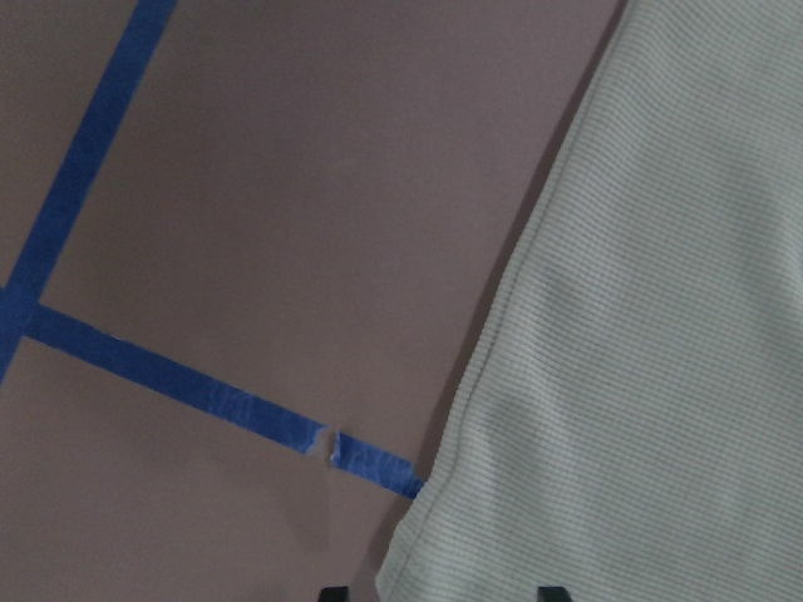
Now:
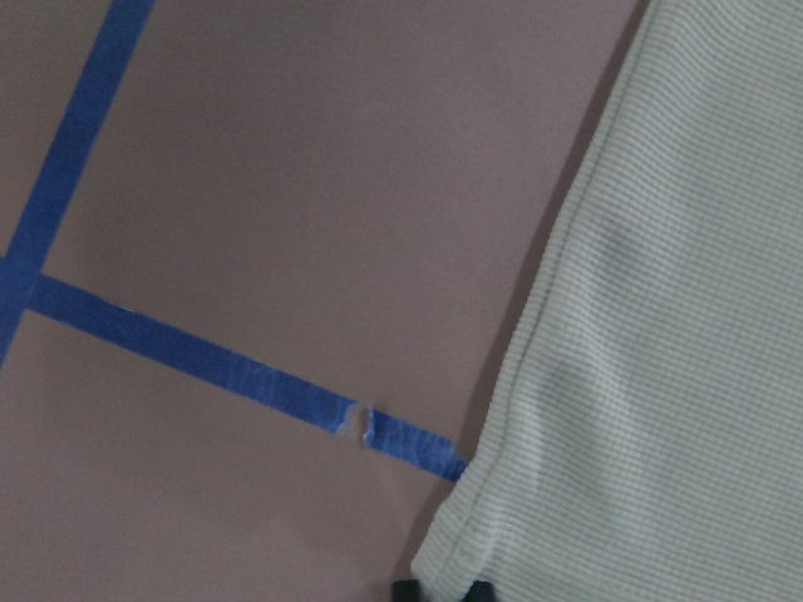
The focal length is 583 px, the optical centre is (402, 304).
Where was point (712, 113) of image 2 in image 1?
[645, 176]
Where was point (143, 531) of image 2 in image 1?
[127, 540]
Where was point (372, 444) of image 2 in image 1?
[338, 464]
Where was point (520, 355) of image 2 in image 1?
[471, 387]
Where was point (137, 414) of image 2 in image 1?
[124, 434]
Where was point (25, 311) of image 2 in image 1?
[23, 338]
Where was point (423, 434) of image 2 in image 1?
[385, 456]
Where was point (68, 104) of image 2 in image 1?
[68, 151]
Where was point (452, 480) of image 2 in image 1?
[410, 498]
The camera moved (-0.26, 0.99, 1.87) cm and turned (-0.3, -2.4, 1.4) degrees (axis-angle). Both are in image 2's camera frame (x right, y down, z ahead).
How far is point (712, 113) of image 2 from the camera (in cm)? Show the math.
In image 1: (645, 176)
Lens distortion: small
With the camera's turn undone = (645, 176) rotated by (0.3, 2.4, -1.4) degrees = (671, 164)
Shift in y = 164 - 113 = 51 px
Pixels from centre = 164 - 304 = -140 px
Depth = (focal length · move down - pixels from centre · move ahead) / shift = (583 · 0.99 - (-140) · 1.87) / 51 = (577.17 - (-261.8)) / 51 = 838.97 / 51 = 16.5 cm
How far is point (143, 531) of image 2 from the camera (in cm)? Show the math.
In image 1: (127, 540)
Lens distortion: small
With the camera's turn undone = (127, 540) rotated by (0.3, 2.4, -1.4) degrees = (162, 538)
Shift in x = 162 - 143 = 19 px
Pixels from centre = 162 - 402 = -240 px
Depth = (focal length · move right - pixels from centre · move ahead) / shift = (583 · (-0.26) - (-240) · 1.87) / 19 = (-151.58 - (-448.8)) / 19 = 297.22 / 19 = 15.6 cm
